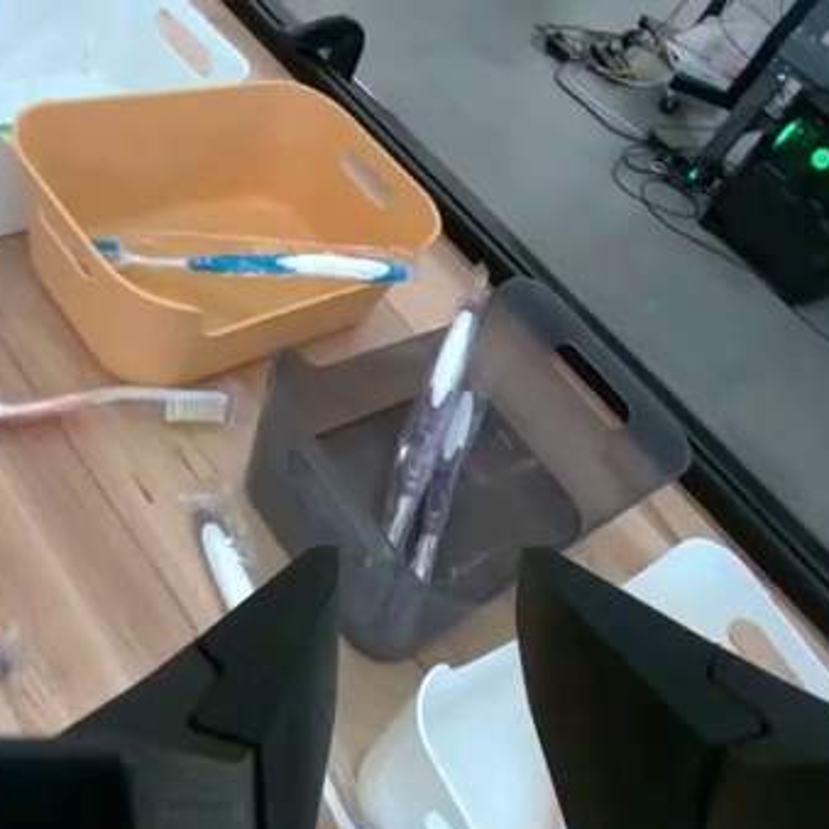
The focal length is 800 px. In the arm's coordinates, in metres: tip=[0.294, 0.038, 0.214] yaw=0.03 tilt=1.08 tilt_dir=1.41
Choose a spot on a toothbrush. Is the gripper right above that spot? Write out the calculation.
Toothbrush: at (341, 267)
Going straight down, the gripper lands: below the picture
Gap right in the picture ≈ 0.041 m
Gap up in the picture ≈ 0.295 m
Picture right, in the arm's axes = (cos(yaw), sin(yaw)) = (cos(0.03), sin(0.03)) = (1.000, 0.030)
Picture up, in the arm's axes = (-sin(yaw), cos(yaw)) = (-0.030, 1.000)
Move = gap right × picture right + gap up × picture up = 0.041 × (1.000, 0.030) + 0.295 × (-0.030, 1.000) = (0.032, 0.296) m
Goal = tip + move = (0.294, 0.038) + (0.032, 0.296) = (0.326, 0.334) m
Length of the move = √(0.032² + 0.296²) = 0.298 m
Lined up (within 0.02 m)? 0.298 ≥ 0.02, so no
